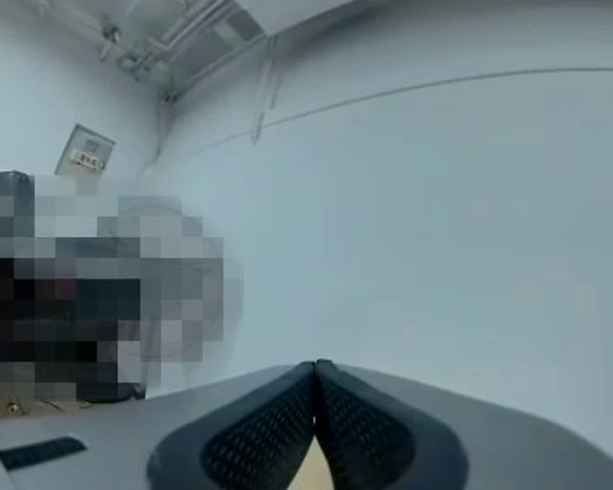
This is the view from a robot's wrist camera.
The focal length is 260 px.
Prompt: Which sits further from the lens, the spot at pixel x=357, y=135 or the spot at pixel x=449, y=167?
Response: The spot at pixel x=357, y=135

Prompt: Any idea how far the spot at pixel x=449, y=167 is from the spot at pixel x=343, y=127?
Response: 55.3cm

Prompt: Work out how far the spot at pixel x=492, y=130 is from the camera's viewpoint.
Response: 77.0cm

Prompt: Depth reading at the spot at pixel x=113, y=146?
Response: 220.0cm

Prompt: How far does the camera sit from the spot at pixel x=361, y=189?
Response: 103.7cm

Prompt: Give me the direct distance from the spot at pixel x=284, y=170 to the spot at pixel x=492, y=130.
Response: 96.2cm

